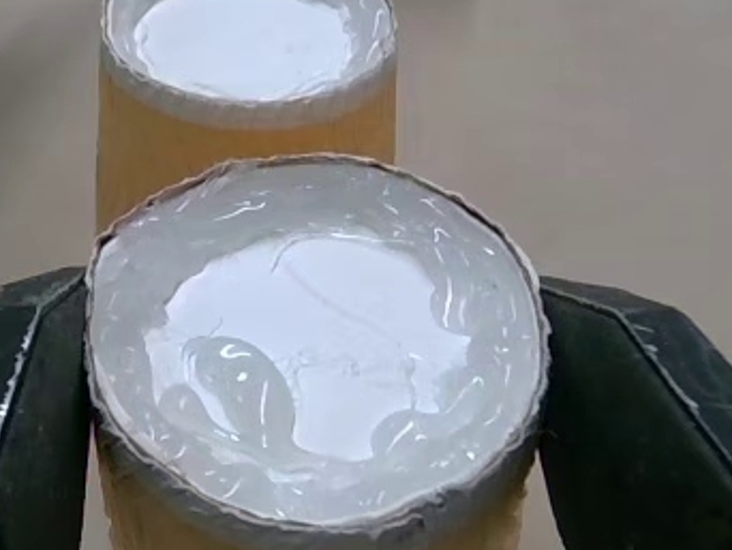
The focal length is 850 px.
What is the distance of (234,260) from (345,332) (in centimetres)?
1.7

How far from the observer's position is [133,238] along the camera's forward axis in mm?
101

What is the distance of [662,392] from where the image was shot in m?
0.073

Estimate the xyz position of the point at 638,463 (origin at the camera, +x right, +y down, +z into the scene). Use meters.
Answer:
(0.023, 0.016, 0.077)

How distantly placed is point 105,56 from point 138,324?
0.183 ft

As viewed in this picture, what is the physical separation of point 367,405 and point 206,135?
0.171ft

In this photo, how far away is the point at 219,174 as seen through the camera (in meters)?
0.111

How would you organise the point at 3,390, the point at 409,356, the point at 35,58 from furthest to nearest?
the point at 35,58 > the point at 409,356 > the point at 3,390

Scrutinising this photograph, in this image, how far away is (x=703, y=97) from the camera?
0.296 meters

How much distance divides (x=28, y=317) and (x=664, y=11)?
305 mm

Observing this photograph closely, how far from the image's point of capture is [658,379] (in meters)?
0.074

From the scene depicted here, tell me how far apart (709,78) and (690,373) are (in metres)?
0.258

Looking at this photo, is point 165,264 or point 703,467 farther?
point 165,264

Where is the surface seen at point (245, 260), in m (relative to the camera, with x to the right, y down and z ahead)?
(-0.014, -0.002, 0.100)

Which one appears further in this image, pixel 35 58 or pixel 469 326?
pixel 35 58

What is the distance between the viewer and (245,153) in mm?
121

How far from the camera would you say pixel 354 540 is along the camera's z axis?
7.9 centimetres

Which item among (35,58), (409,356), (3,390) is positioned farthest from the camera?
(35,58)

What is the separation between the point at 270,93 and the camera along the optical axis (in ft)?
0.389

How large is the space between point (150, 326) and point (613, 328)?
0.047 m

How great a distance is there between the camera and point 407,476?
0.082 meters

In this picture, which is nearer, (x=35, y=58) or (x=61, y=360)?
(x=61, y=360)

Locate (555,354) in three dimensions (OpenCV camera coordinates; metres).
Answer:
(0.020, 0.009, 0.096)
